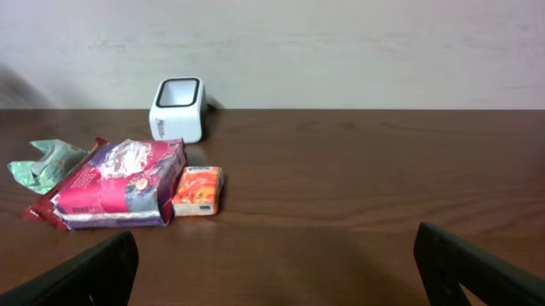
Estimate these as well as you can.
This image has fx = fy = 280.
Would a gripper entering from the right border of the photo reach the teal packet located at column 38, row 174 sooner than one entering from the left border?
no
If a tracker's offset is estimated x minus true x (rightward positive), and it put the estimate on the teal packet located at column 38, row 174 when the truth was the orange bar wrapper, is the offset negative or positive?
negative
